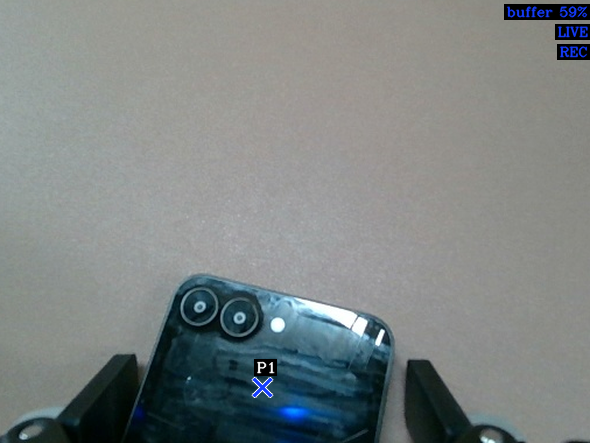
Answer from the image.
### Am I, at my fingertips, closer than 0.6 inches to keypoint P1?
No

